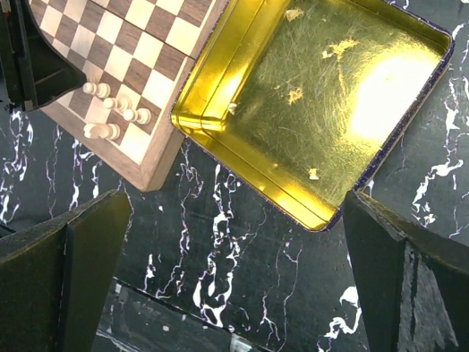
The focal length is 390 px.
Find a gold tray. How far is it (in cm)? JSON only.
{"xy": [322, 64], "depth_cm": 33.5}
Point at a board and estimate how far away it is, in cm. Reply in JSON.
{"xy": [124, 15], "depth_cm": 40.5}
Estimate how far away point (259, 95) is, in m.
0.36
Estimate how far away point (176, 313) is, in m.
0.41
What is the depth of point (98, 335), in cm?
45.3
